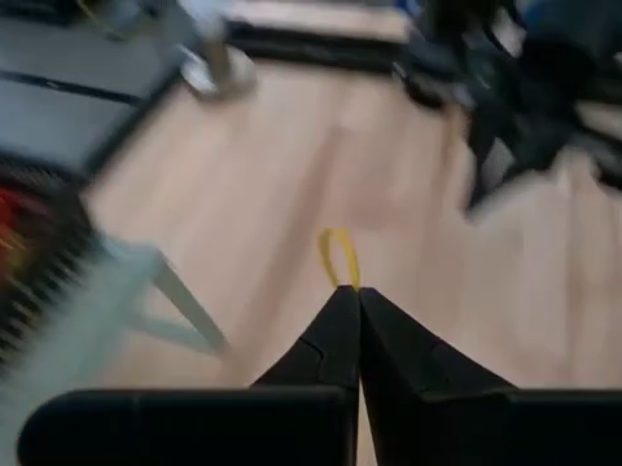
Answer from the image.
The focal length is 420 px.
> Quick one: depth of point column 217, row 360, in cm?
About 36.2 centimeters from the camera.
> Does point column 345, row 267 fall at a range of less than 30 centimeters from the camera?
nope
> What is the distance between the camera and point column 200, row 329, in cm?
Close to 32.0 centimeters.
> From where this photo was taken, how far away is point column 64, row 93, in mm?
Roughly 2134 millimeters.
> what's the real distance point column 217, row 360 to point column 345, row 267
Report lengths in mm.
About 145 millimeters.
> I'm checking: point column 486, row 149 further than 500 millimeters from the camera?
nope
